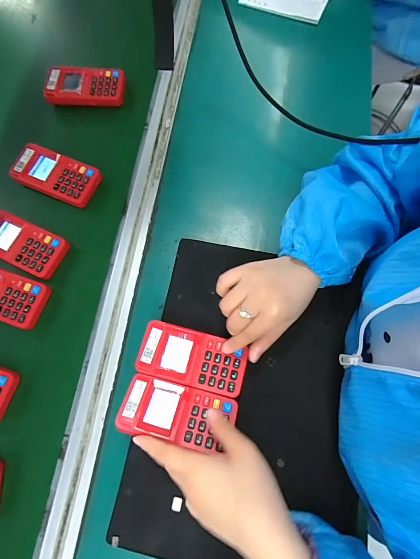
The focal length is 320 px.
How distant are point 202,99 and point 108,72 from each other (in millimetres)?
155

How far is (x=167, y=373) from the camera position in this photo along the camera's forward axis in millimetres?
354

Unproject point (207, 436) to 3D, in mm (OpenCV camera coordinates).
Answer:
(-3, 162, 325)

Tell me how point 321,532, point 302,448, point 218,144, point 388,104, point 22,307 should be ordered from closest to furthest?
point 321,532, point 302,448, point 22,307, point 218,144, point 388,104

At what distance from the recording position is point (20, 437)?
0.385 metres

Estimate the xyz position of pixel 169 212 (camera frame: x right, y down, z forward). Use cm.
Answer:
(-5.7, -9.5, 44.4)

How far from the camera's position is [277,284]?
31.7 centimetres

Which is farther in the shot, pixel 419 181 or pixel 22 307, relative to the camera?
pixel 22 307

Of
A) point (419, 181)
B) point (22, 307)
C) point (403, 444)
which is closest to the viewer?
point (403, 444)

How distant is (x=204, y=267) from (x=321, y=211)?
6.18 inches

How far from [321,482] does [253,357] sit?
0.153 metres

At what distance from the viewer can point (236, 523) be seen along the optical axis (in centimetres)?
26.2

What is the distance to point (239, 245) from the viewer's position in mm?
424

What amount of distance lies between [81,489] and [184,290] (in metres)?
0.250

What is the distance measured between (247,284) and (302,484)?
0.223 m

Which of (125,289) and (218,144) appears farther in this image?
(218,144)

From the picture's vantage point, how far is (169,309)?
0.399 m

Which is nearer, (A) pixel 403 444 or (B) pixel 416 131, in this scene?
(A) pixel 403 444

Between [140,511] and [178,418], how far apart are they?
0.106 metres

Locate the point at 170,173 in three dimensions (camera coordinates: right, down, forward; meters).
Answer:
(-0.058, -0.156, 0.467)

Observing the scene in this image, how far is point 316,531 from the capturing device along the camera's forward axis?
0.913ft

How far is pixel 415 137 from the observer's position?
0.331 m

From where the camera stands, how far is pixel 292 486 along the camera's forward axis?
336mm
